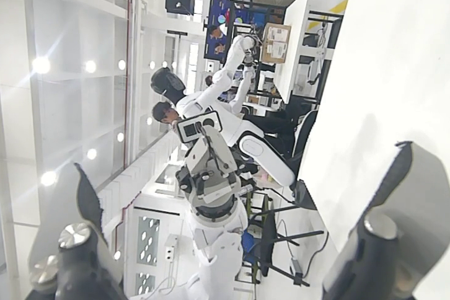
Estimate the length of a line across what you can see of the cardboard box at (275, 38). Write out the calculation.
Real span ~ 23.9 cm
Edges: (272, 63), (278, 24)
Apparent span = sqrt((278 - 272)**2 + (63 - 24)**2) = 39 px
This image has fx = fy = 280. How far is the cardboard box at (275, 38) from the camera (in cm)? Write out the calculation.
Depth = focal length * real span / apparent span = 280 * 23.9 / 39 = 171.6 cm
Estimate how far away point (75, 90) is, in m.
4.453
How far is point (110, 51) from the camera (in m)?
4.971
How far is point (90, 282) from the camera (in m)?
0.065
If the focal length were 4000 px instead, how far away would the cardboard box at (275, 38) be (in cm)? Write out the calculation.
Depth = focal length * real span / apparent span = 4000 * 23.9 / 39 = 2451.3 cm
